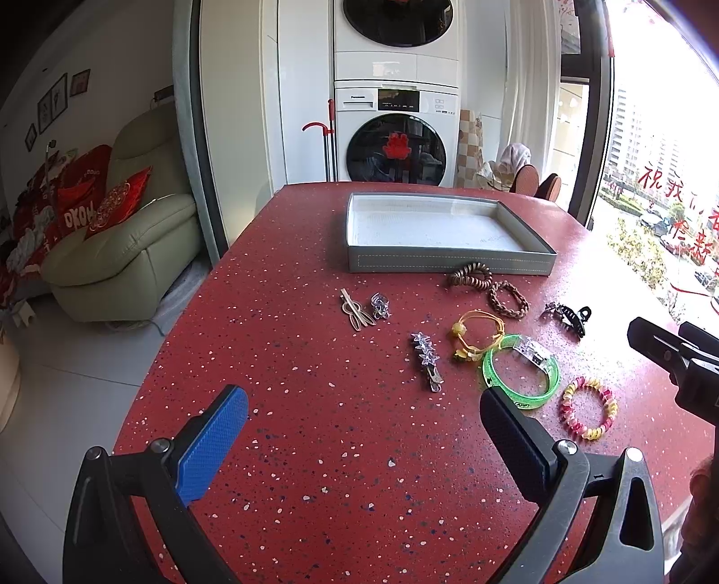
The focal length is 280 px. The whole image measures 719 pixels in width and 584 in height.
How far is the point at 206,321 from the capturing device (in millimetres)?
274

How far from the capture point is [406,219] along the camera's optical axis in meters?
0.452

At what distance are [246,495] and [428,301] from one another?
0.820 ft

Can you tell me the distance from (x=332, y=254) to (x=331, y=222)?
0.367 ft

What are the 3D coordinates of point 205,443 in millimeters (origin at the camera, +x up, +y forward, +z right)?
(-45, 72, -52)

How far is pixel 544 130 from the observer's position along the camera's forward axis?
2.826ft

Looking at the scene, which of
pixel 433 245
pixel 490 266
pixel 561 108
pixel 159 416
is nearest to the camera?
pixel 159 416

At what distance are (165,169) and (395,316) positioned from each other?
4.807 feet

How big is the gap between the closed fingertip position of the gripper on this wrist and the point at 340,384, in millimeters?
91

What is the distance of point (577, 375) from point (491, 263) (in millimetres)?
175

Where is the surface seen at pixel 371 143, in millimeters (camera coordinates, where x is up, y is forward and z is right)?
(785, 1165, 42)

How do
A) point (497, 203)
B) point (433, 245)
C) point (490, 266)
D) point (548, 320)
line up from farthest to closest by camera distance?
point (497, 203), point (433, 245), point (490, 266), point (548, 320)

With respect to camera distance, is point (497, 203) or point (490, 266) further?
point (497, 203)

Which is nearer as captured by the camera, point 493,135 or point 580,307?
point 580,307

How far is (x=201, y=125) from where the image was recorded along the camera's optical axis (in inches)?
31.52

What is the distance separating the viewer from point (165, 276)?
91.9 cm

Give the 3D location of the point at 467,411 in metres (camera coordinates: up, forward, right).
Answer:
(-0.081, 0.192, 0.081)

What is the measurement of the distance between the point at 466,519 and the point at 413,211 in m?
0.473

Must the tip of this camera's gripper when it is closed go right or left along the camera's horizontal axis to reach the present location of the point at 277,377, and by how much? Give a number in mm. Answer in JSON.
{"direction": "left", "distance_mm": 72}

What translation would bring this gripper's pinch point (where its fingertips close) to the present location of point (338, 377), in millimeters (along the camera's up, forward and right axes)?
(-22, 91, -20)

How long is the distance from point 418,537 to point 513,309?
250mm

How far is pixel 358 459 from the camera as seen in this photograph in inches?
6.59

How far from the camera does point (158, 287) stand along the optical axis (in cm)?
87.3

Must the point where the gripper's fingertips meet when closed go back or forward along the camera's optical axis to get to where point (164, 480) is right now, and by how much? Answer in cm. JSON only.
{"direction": "back", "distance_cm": 8.2}

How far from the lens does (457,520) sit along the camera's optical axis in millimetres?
129

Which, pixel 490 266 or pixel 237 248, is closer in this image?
pixel 490 266

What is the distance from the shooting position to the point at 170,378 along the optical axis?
0.702 feet
